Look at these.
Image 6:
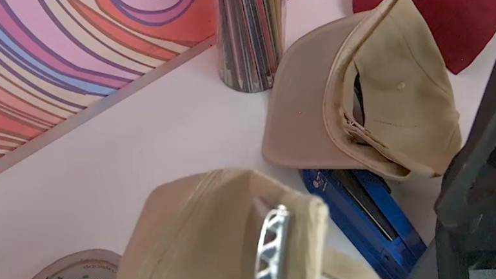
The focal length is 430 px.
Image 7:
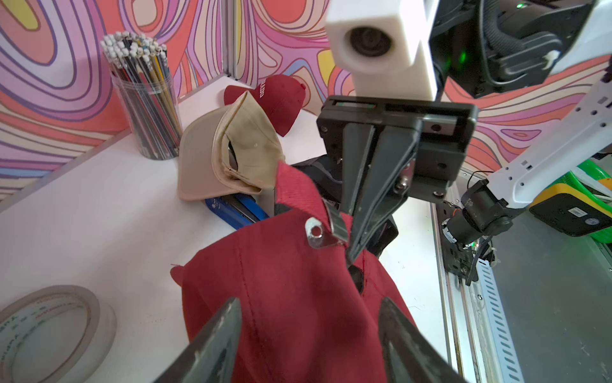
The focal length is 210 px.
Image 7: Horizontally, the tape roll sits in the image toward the left.
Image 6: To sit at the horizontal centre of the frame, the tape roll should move right.
